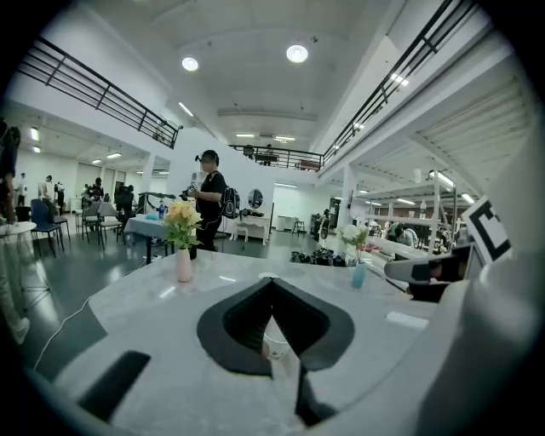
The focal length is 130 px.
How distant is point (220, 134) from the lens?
5.712m

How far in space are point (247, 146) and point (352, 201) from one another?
465.2cm

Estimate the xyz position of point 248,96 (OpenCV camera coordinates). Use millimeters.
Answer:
(-1035, -4957, 4210)

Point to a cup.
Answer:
(275, 346)

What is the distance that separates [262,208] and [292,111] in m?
4.867

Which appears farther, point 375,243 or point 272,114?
point 272,114

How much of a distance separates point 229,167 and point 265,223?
6.606ft

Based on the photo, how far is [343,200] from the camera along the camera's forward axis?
2.826 meters

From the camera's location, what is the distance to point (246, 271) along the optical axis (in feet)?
1.872

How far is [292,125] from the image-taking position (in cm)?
548.1

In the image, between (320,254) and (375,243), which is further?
(320,254)

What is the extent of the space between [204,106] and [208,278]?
694.3cm

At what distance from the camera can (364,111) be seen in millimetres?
2292

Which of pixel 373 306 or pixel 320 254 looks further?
pixel 320 254

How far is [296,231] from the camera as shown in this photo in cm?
557.6

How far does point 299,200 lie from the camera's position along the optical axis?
5.566 m

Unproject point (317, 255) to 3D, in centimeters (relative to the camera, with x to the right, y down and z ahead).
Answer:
(93.3, 86.8, 257.3)

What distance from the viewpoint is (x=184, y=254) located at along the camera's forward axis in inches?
15.52
